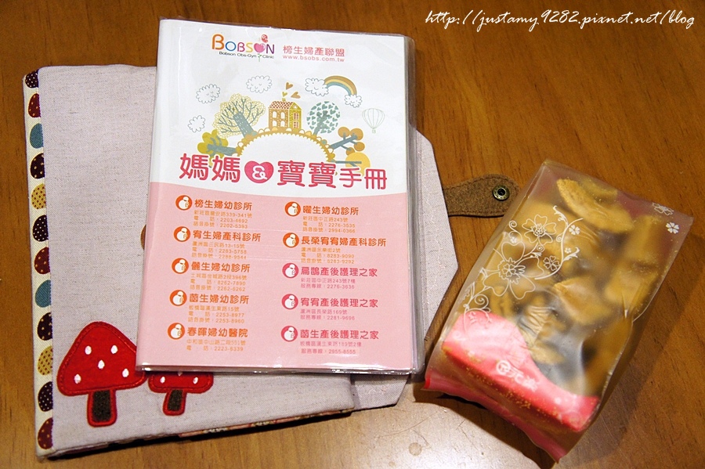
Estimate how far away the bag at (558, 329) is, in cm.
55.7
